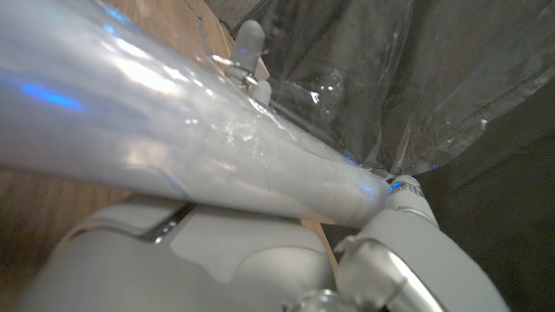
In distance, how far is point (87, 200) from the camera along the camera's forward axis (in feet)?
0.298

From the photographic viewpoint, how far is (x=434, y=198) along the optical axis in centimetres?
35.9

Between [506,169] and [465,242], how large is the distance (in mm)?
132

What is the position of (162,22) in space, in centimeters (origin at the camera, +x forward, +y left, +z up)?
(26.8, 16.5, 18.0)

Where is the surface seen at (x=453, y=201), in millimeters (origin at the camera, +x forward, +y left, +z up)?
(344, -307, -64)

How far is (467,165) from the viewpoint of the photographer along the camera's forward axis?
0.349m

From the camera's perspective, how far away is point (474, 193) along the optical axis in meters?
0.332

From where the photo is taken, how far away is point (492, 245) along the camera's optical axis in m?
0.303

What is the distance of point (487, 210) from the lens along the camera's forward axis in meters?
0.318

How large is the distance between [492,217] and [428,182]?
0.310 ft

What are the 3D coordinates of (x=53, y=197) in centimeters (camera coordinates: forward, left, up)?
(8.2, 9.7, -1.3)

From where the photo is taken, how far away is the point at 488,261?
30.0 centimetres

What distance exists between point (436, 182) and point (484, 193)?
6.4cm

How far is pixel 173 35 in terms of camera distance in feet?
0.911

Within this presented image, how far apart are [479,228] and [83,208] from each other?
48.2 centimetres

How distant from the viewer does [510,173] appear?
31.8cm
